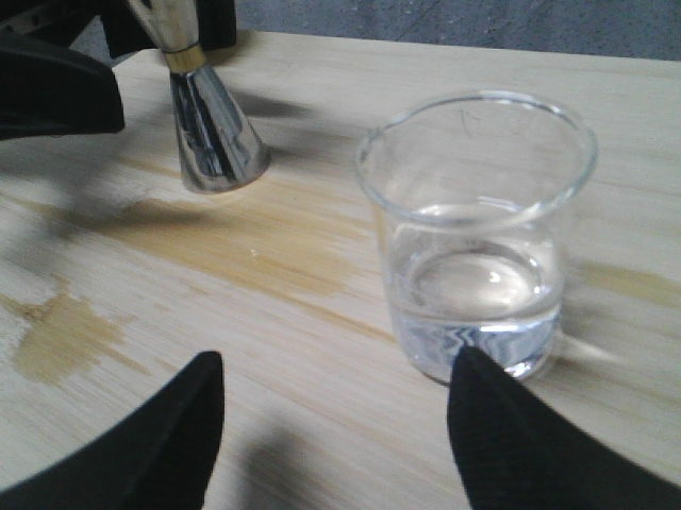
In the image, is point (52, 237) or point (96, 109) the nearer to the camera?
point (96, 109)

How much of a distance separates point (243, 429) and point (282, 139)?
0.472ft

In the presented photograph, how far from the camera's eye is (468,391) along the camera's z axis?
101 mm

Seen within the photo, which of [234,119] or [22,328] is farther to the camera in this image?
[234,119]

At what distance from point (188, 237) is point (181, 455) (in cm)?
12.5

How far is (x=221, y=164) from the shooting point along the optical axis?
21.3 cm

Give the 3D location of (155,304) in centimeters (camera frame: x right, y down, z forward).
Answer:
(-6.3, 2.0, 17.3)

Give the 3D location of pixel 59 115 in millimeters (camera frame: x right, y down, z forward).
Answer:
(-90, -40, 165)

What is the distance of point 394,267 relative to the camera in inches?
5.15

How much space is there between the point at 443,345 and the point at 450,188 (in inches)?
2.50

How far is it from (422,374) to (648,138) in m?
0.13

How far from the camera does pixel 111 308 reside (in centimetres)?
17.6

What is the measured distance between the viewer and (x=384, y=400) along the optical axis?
0.438ft

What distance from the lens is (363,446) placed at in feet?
0.41

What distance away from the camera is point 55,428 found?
144mm

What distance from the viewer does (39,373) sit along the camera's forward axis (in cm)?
15.9

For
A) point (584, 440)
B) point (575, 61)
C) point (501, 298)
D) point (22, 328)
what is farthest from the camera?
point (575, 61)

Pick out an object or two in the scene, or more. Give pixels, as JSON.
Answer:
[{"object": "beaker", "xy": [479, 244]}]
